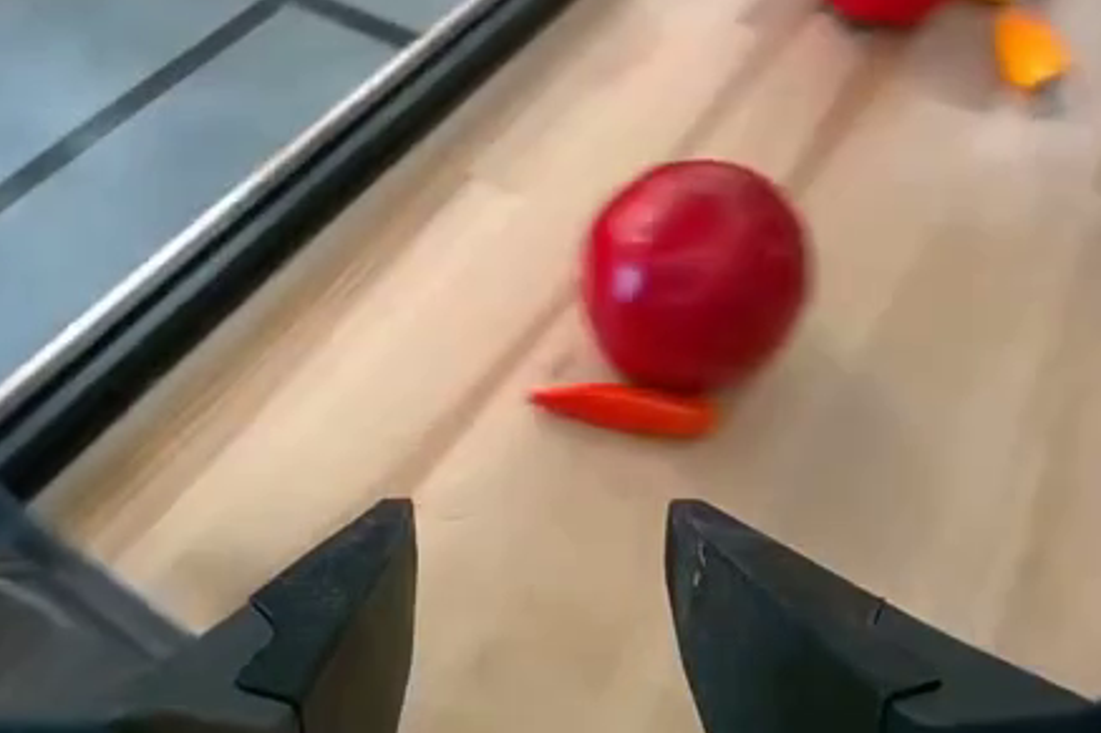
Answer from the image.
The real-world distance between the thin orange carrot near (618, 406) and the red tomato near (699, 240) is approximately 5.6 cm.
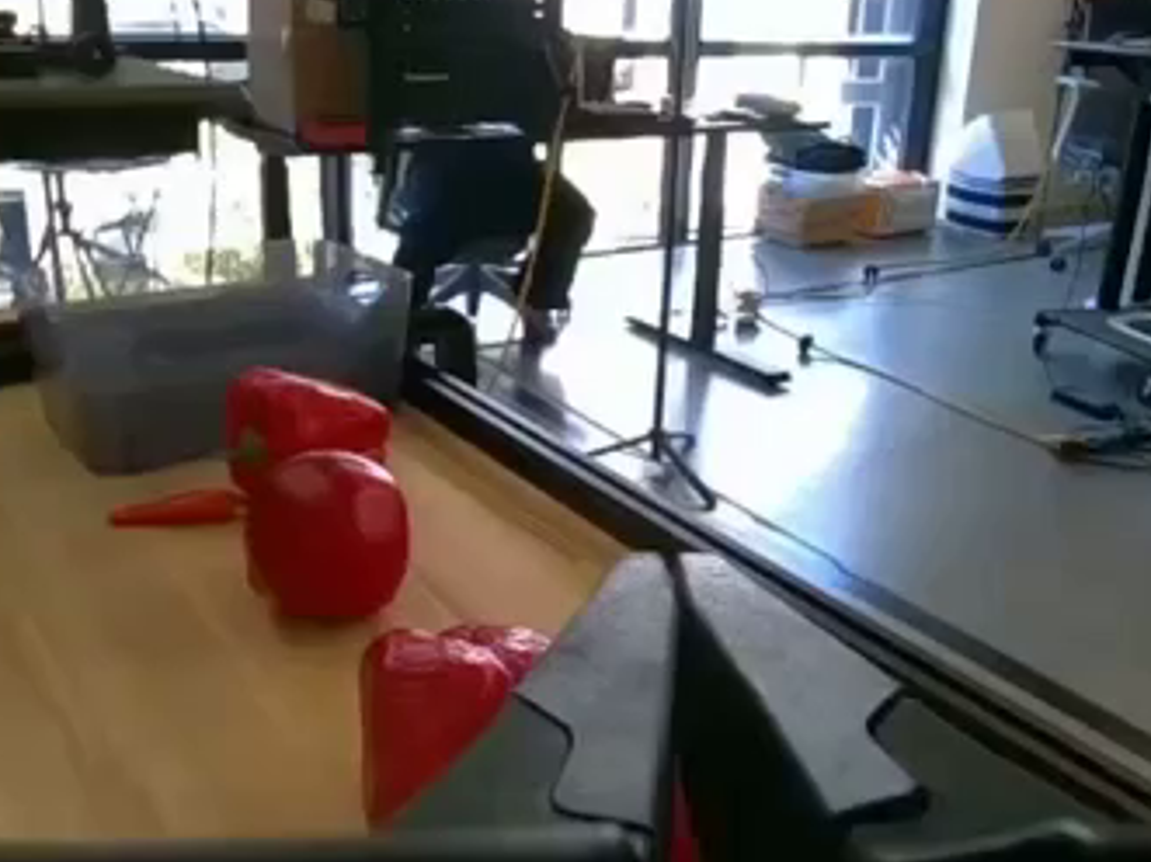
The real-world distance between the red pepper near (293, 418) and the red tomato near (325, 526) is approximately 10.0 cm.
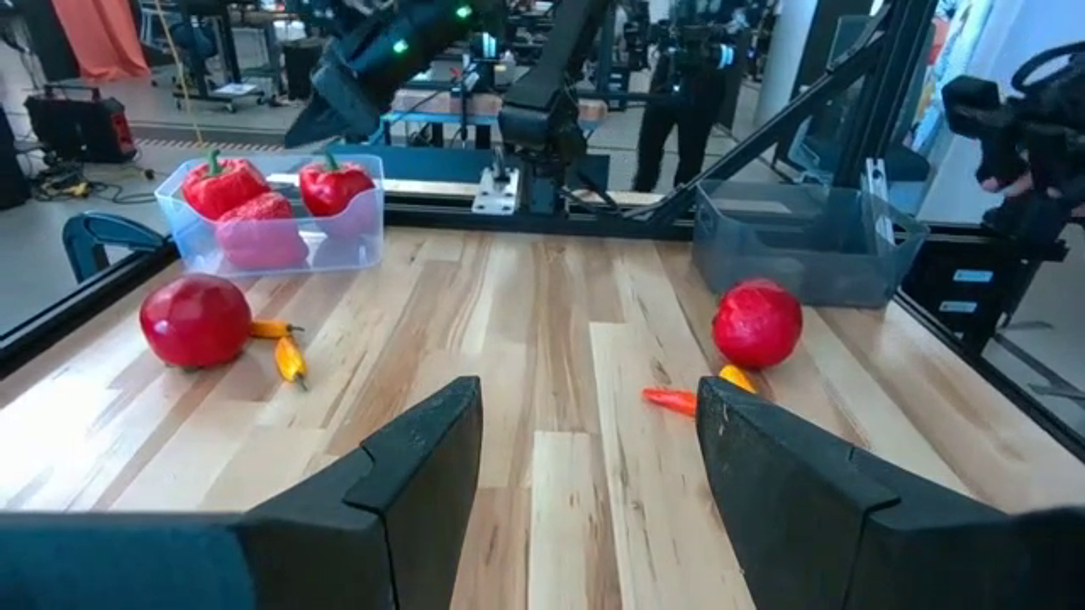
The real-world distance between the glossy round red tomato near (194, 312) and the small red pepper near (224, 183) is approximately 21.6 cm.
